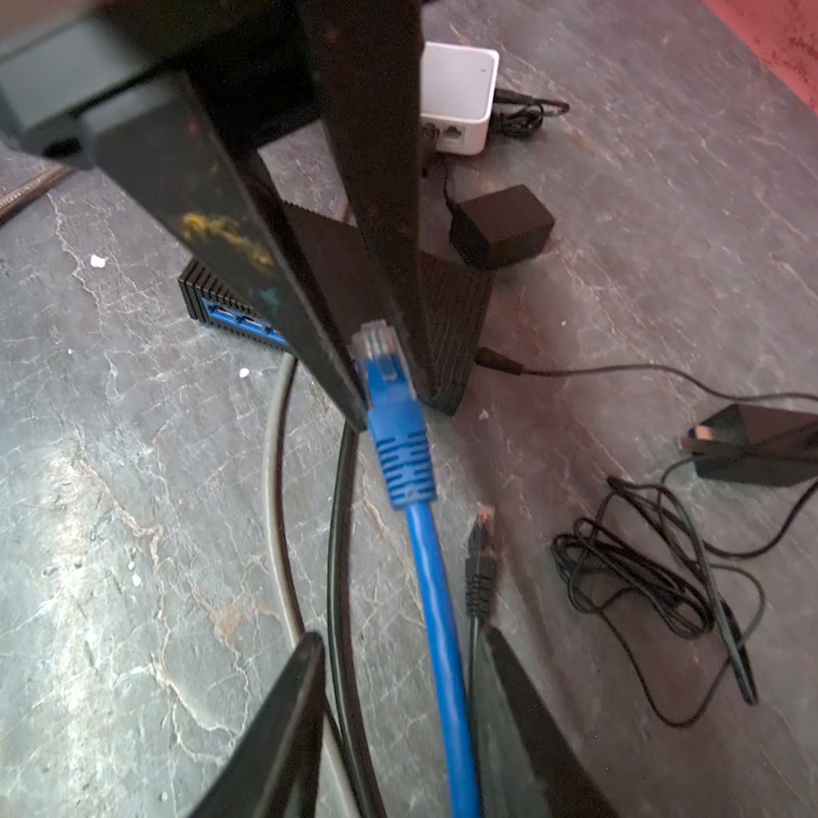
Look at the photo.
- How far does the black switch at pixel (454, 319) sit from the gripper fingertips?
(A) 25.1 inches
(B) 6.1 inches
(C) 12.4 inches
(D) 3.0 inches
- B
